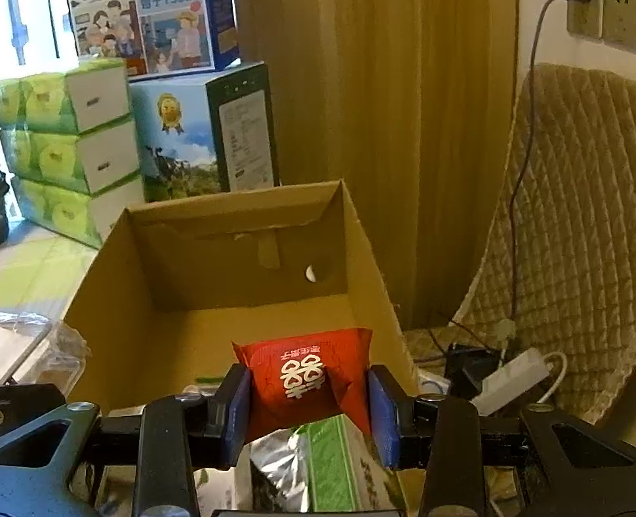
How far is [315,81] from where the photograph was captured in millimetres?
759

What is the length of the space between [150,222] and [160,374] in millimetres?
144

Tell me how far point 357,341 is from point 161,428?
0.243 feet

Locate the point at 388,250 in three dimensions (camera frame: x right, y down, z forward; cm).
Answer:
(13.7, -1.6, 95.5)

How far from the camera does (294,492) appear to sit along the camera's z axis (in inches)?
11.02

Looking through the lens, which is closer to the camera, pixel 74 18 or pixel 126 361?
pixel 126 361

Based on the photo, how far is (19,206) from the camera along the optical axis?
0.725m

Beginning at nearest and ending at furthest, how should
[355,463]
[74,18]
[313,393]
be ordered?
1. [313,393]
2. [355,463]
3. [74,18]

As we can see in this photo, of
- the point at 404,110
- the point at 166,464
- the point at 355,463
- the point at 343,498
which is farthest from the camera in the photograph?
the point at 404,110

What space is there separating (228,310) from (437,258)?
0.600m

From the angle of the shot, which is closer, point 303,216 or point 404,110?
point 303,216

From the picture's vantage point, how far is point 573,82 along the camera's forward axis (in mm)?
623

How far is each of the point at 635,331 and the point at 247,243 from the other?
485 millimetres

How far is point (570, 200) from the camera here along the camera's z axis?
65.8 cm

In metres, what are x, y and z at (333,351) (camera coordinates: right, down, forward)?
(0.004, 0.027, 0.140)

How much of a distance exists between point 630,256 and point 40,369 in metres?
0.634

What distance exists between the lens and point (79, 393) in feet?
0.970

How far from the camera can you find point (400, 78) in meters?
0.788

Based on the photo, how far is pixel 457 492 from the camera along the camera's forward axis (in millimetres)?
63

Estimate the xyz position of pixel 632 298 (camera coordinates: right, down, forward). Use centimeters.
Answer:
(40.1, 5.1, 53.7)

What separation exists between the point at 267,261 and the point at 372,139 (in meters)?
0.430

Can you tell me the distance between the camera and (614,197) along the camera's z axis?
0.568 m

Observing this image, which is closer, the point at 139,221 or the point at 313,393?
the point at 313,393
